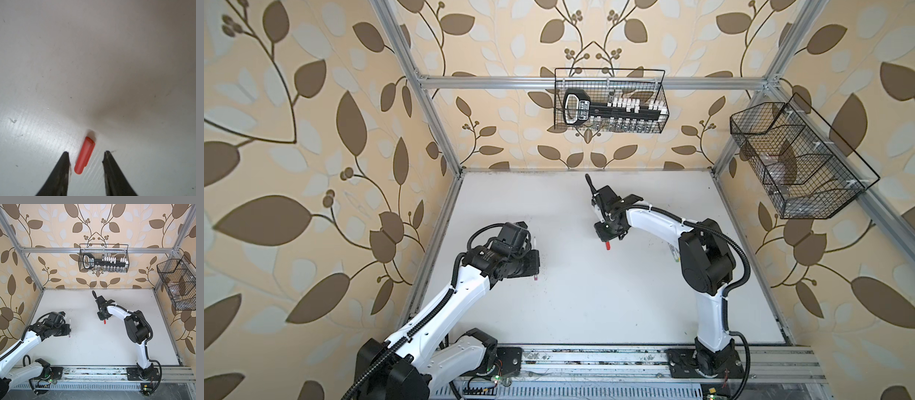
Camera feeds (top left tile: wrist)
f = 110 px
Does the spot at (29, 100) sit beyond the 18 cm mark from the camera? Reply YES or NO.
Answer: NO.
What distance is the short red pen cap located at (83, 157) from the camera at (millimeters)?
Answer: Roughly 128 mm.
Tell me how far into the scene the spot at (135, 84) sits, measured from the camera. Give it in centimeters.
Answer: Estimated at 13.1 cm.
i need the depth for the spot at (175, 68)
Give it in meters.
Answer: The camera is 0.135 m from the spot at (175, 68).
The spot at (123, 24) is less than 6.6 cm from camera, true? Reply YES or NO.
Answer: NO.
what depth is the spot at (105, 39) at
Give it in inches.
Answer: Estimated at 4.6 in.
